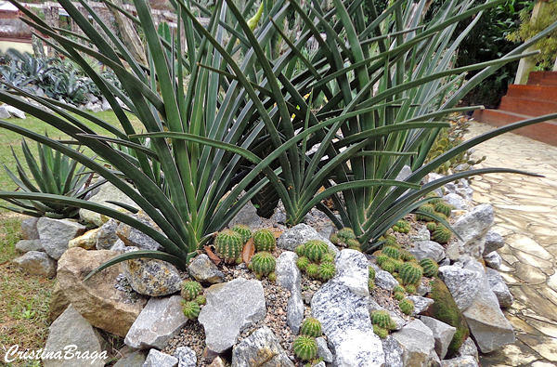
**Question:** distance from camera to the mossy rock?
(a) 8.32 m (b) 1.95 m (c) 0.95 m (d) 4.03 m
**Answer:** b

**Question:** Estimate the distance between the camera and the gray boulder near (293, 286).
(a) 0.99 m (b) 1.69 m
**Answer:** b

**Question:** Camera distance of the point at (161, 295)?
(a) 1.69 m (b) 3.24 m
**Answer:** a

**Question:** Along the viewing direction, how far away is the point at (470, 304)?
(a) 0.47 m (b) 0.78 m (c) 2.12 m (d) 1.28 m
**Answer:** c

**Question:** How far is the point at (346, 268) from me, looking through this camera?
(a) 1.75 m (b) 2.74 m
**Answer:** a

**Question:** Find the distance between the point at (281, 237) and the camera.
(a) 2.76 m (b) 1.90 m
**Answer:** b

